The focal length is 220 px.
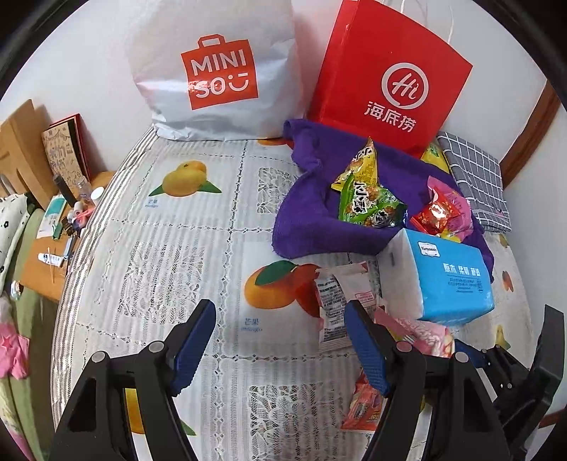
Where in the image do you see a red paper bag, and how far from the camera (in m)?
(393, 78), 0.215 m

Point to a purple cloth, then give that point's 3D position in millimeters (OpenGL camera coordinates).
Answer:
[312,220], at (29, 23, -190)

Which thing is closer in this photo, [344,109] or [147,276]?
[147,276]

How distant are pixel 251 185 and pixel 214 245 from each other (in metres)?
0.09

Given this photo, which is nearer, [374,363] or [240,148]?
[374,363]

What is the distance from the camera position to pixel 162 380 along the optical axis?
0.06 meters

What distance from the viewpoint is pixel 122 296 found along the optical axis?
15.5 cm

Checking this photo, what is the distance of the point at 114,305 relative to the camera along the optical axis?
0.489ft

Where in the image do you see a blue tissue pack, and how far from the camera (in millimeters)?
[449, 277], 157 millimeters

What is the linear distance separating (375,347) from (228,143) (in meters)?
0.31

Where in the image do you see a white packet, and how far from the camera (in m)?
(337, 305), 0.174 m

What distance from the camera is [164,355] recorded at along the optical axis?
6.7 centimetres

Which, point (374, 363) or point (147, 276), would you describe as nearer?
point (374, 363)

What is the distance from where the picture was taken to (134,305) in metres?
0.15

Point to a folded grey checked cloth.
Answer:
(478, 180)

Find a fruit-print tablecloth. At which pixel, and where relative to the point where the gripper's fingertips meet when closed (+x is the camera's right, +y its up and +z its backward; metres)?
[184,248], offset (-0.089, 0.033, -0.062)

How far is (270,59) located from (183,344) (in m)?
0.28

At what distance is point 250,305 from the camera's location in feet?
0.58

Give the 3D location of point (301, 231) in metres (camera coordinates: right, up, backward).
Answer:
(0.020, 0.013, -0.193)

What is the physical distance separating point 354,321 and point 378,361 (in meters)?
0.03

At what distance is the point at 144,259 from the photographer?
178 mm

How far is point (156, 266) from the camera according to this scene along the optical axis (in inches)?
7.00

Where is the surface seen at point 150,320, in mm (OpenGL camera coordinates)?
(-107, -61, -152)
